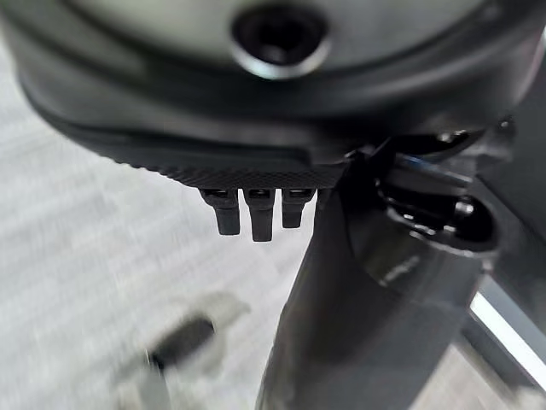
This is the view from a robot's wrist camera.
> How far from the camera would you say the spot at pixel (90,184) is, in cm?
59.9 centimeters.
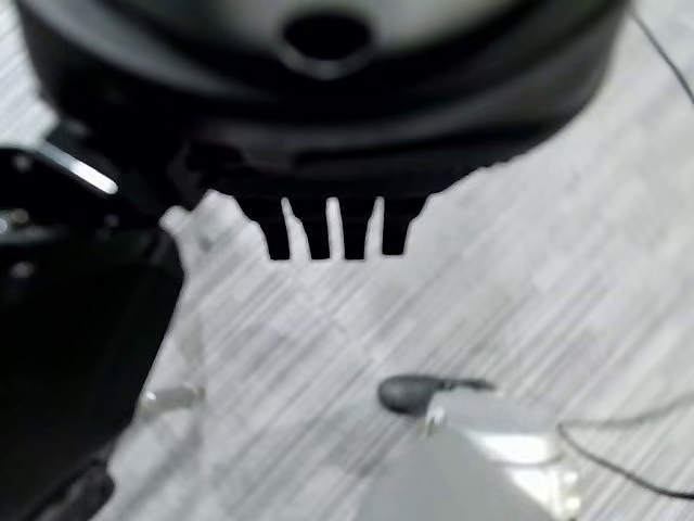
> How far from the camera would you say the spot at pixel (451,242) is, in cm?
61.7 centimeters.
